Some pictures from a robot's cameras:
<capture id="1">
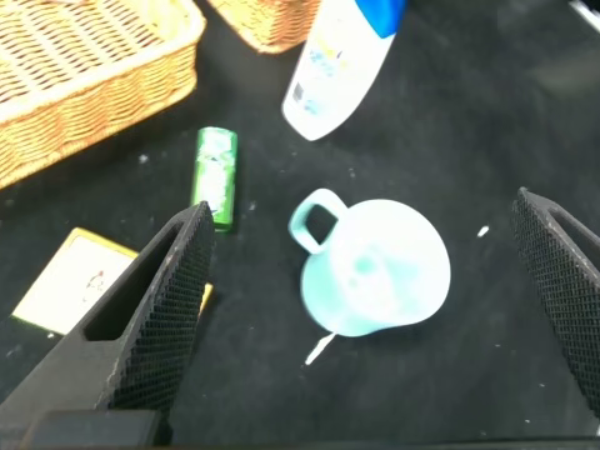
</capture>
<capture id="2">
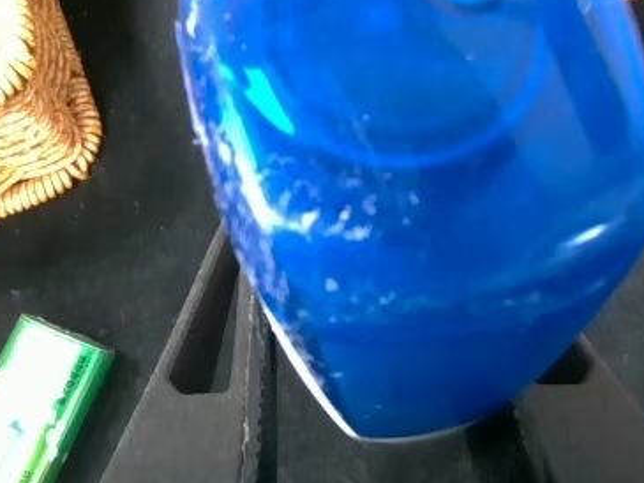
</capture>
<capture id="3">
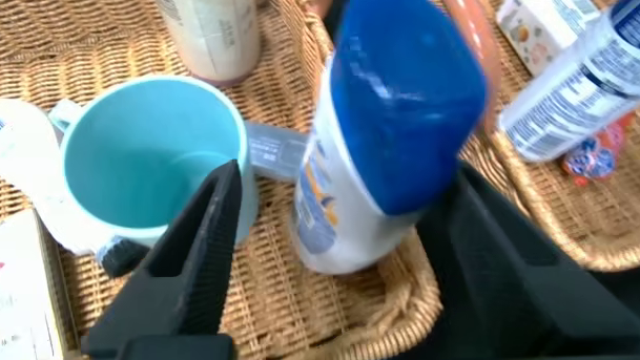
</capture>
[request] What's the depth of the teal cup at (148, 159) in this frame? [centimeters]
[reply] ~19.7 cm
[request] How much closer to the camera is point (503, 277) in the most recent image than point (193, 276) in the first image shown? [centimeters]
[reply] 2.4 cm
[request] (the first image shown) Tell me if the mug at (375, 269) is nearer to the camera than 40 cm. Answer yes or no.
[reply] yes
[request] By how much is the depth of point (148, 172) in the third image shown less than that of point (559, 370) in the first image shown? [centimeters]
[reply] 14.9 cm
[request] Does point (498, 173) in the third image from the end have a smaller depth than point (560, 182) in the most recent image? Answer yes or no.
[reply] no
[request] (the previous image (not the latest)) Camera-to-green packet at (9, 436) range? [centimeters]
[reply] ~16.2 cm
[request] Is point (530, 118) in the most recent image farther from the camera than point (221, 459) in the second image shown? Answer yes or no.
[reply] yes
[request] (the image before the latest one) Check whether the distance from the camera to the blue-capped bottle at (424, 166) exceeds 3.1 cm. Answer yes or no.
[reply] yes
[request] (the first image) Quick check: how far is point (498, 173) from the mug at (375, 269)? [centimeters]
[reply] ~26.8 cm
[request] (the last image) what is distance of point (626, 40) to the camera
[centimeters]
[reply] ~16.5 cm
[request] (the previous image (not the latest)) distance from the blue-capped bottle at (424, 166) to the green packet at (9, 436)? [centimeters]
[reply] ~16.2 cm
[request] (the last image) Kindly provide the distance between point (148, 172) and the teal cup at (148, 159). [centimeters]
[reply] ~0.9 cm
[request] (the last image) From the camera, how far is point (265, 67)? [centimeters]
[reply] ~28.6 cm
